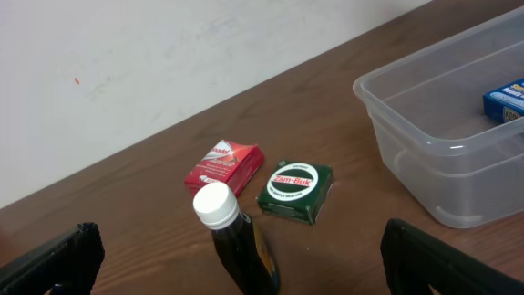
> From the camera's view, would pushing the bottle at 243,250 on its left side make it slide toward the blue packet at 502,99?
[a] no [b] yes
b
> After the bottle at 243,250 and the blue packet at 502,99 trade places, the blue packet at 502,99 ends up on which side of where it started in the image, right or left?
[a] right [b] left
b
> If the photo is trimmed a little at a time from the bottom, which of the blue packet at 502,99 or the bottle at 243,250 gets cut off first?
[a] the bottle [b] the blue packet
a
